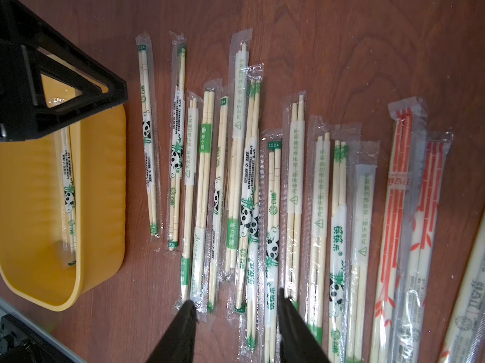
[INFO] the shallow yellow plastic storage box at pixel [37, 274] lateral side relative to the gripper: left
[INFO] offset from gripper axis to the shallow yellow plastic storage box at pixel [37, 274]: left 25.7 cm / down 12.1 cm
